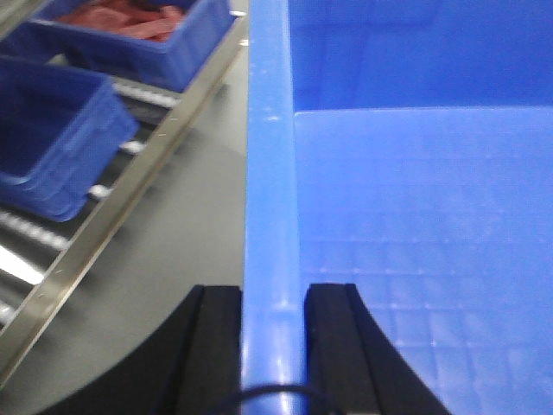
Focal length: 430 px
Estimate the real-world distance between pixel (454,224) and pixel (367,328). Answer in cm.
22.1 centimeters.
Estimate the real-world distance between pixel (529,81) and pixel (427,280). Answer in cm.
17.2 centimeters.
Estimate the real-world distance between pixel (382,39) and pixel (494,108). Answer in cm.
9.8 centimeters.
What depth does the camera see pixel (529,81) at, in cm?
32.0 centimeters.
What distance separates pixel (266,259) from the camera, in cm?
9.5 centimeters.
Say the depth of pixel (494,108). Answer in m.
0.314 meters.
